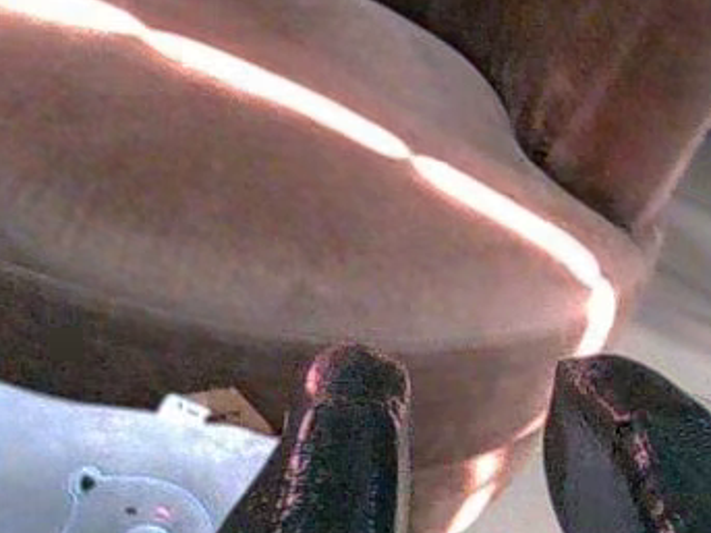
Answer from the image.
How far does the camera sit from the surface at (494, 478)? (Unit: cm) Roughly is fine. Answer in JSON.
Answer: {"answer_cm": 70}
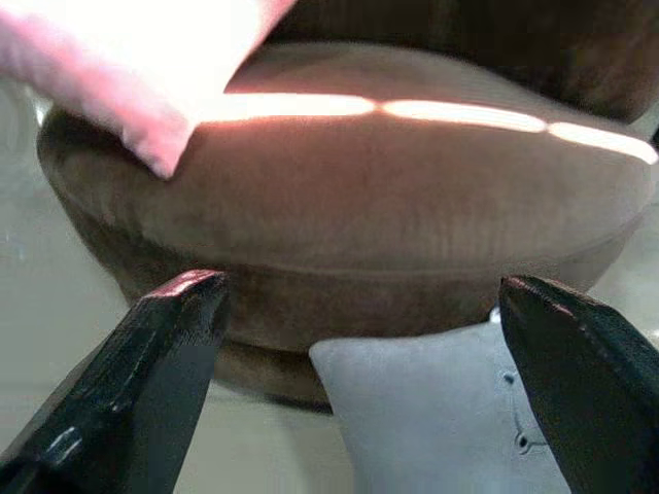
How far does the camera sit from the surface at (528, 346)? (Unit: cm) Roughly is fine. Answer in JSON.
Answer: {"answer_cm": 9}
